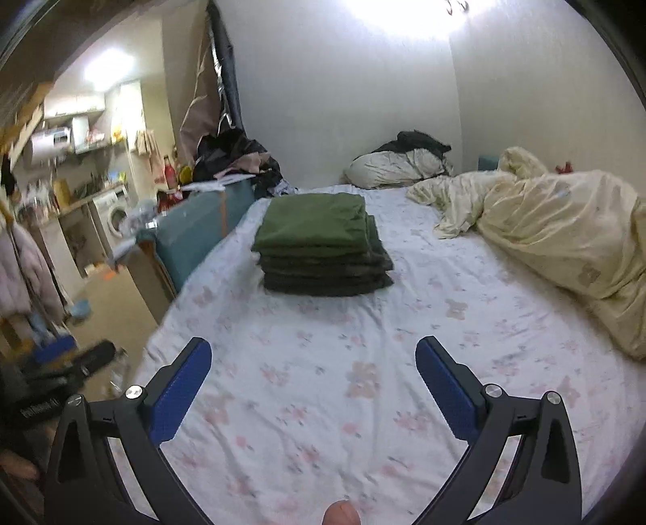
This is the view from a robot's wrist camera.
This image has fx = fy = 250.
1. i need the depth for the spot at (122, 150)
It's 209.8 cm away.
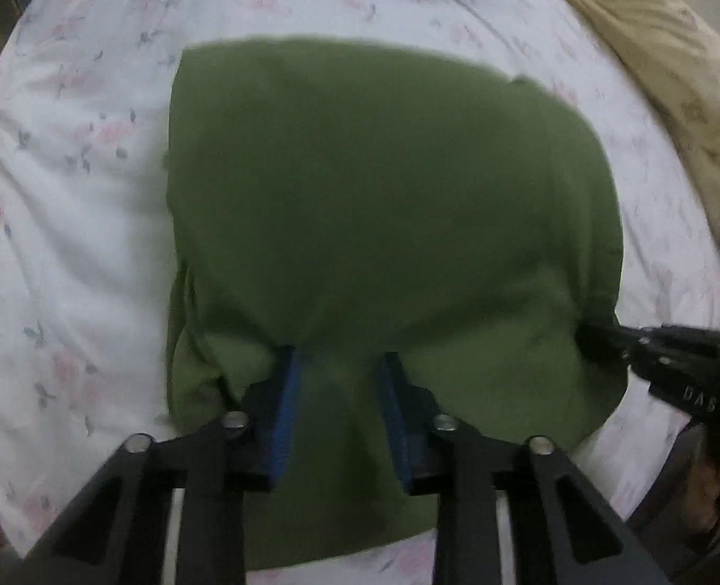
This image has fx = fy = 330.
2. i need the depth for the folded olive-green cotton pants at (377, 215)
It's 11.1 cm away.
